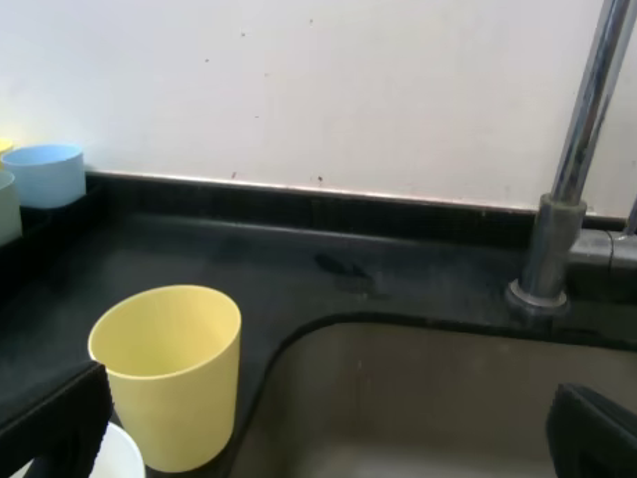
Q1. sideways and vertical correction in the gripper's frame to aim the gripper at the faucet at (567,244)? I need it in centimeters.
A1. You'd move 19.3 cm right and 10.7 cm down.

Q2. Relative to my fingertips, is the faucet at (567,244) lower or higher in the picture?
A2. The faucet at (567,244) is higher in the picture.

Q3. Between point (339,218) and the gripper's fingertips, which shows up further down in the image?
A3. In the image, the gripper's fingertips appear further down.

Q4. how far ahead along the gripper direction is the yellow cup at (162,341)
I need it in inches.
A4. Still 5.5 in.

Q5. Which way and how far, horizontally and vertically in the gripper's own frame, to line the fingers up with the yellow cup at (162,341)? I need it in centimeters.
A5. It's 10.3 cm left and 10.8 cm down.

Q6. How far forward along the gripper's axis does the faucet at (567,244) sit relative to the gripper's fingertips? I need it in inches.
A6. About 10.3 in, forward only.

